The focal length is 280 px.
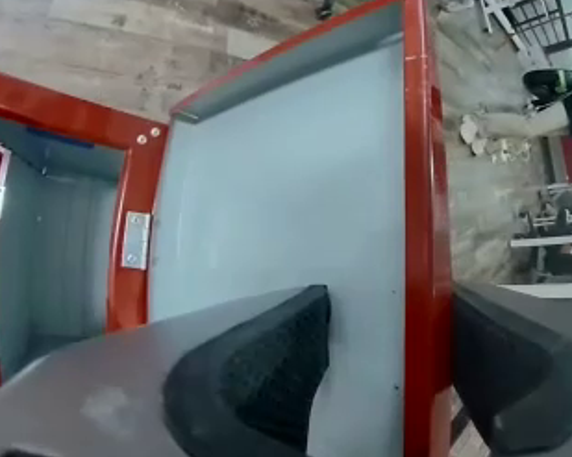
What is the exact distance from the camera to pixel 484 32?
6.709 ft

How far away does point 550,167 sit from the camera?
11.483 ft

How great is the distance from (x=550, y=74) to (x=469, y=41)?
100.9 cm

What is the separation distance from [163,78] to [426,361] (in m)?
0.806

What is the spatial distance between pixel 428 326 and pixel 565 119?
1.931 metres

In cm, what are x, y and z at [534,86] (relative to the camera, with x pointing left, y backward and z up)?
(-161.3, -120.0, 88.8)

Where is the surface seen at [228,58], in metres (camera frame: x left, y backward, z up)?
(0.195, -0.745, 0.476)

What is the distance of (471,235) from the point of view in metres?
1.552

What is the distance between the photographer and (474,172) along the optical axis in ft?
5.358

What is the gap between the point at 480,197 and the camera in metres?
1.678

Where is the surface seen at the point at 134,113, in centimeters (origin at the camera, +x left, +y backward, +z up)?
(37.9, -64.5, 24.9)

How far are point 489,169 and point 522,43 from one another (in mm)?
3604

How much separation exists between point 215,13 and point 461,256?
169.7 centimetres

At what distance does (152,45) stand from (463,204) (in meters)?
1.739

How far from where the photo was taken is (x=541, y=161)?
3293mm

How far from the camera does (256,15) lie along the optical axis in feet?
2.530

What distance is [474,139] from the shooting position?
1649mm

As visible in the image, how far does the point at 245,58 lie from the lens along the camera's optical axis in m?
0.767
